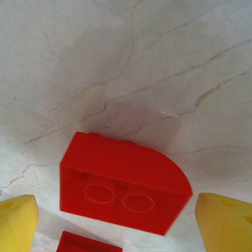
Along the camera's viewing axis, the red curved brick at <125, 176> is 2.9 inches out.
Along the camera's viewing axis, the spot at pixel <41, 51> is 2.8 inches out.
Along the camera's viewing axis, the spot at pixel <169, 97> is 3.1 inches out.
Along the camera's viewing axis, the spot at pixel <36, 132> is 3.8 inches out.
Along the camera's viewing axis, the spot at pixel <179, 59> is 2.7 inches out.
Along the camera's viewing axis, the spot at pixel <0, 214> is 2.7 inches out.
